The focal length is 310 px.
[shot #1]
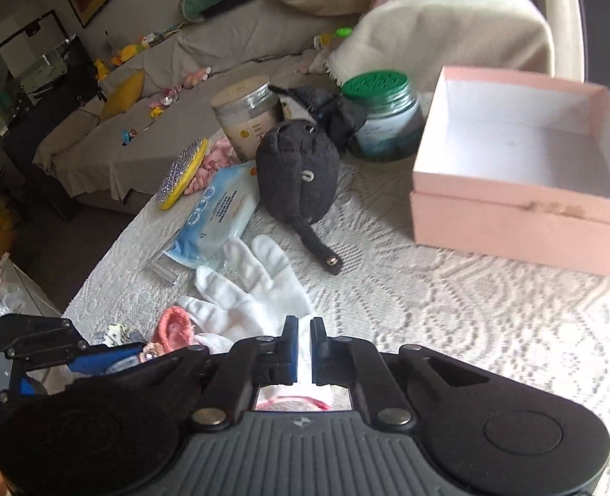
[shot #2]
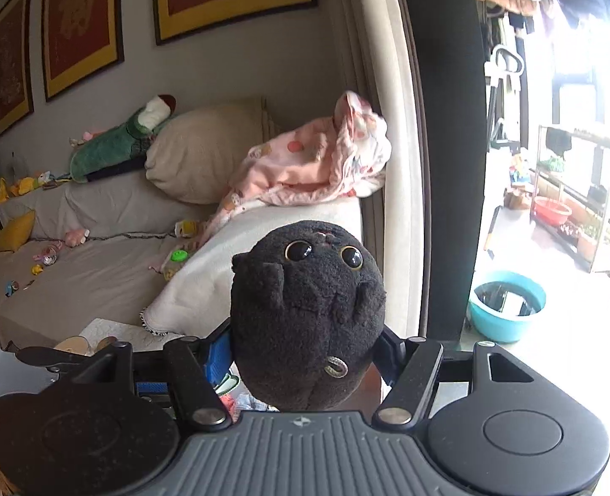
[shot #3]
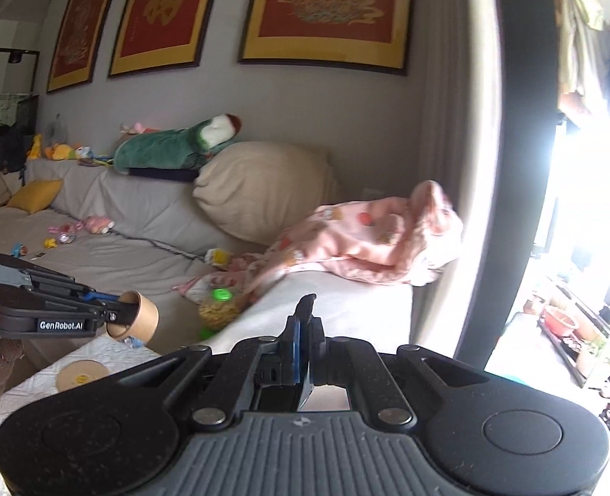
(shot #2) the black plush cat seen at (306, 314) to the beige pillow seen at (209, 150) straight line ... 94.4 cm.
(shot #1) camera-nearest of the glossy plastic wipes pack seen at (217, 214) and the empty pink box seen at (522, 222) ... The empty pink box.
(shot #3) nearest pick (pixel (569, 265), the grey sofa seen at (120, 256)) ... The grey sofa seen at (120, 256).
